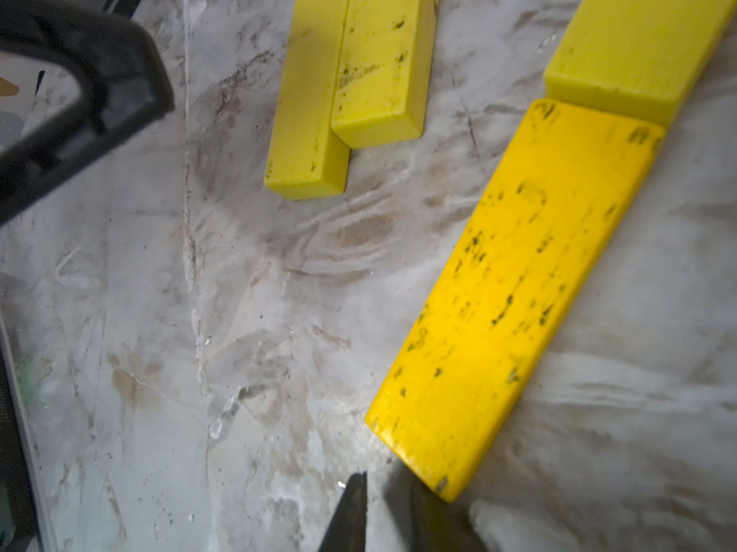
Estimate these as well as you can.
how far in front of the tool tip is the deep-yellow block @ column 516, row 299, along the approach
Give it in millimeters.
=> Ignoring sideways offset, the deep-yellow block @ column 516, row 299 is ahead of the fingertips along the gripper's axis by 8 mm.
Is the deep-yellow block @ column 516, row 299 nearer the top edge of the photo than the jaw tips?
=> Yes.
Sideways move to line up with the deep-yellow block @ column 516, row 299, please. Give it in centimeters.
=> Seen from the wrist camera, the deep-yellow block @ column 516, row 299 is offset from the fingertips by 2.9 cm right.
